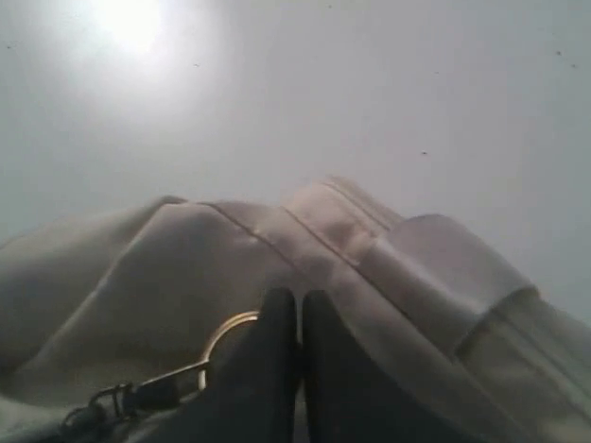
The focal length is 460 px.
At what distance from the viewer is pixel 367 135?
0.35 meters

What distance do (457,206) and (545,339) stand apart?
18.8 centimetres

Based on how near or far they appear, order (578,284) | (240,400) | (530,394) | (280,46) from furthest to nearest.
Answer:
(280,46) → (578,284) → (530,394) → (240,400)

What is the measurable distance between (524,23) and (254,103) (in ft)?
0.74

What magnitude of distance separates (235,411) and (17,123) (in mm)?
505

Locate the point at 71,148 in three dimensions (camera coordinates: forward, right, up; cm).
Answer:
(43.3, -20.8, 6.8)

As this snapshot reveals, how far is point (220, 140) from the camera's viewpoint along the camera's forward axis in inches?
15.34

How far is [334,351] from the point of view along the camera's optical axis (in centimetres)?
8.8

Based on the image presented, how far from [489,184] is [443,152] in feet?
0.13

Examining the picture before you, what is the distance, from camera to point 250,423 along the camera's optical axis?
0.07 meters

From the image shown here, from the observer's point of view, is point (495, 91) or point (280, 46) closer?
point (495, 91)

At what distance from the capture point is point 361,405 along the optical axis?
7.0 centimetres

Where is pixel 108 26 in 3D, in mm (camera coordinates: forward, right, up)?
(516, -209, 218)

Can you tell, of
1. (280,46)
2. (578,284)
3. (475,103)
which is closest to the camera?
(578,284)

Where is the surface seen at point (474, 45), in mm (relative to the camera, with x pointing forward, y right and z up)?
(367, 141, 139)

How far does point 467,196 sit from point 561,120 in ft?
0.28

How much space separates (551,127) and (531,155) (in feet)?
0.09

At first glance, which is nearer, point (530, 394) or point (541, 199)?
point (530, 394)

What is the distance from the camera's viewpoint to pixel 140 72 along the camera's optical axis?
463 millimetres

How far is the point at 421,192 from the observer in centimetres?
31.8

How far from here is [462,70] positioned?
14.10 inches

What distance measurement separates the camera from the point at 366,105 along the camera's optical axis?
0.37 metres
